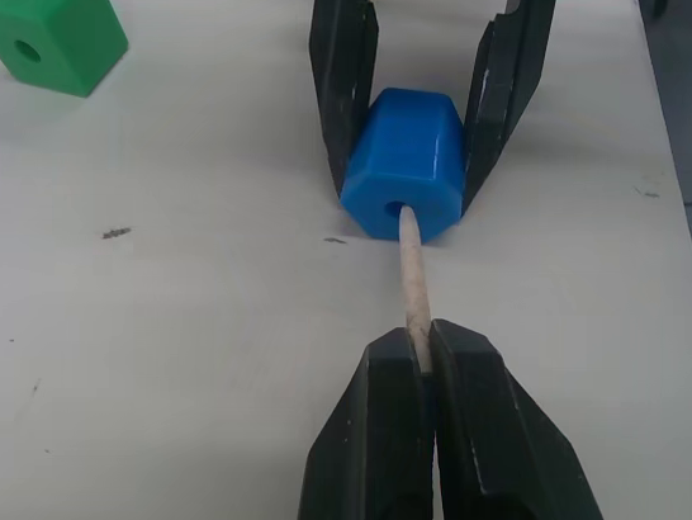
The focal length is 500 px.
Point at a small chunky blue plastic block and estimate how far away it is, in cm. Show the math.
Pixel: (406, 161)
Opposite edges: (350, 159), (465, 171)
Size in pixels = sqrt((465 - 350)^2 + (171 - 159)^2) = 116 px
True size ≈ 3.0 cm
Depth = focal length * true size / size in pixels = 500 * 3.0 / 116 = 12.9 cm
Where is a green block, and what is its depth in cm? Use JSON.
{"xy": [60, 41], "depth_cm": 15.1}
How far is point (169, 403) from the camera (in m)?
0.120
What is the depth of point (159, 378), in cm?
12.3
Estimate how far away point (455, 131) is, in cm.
13.3
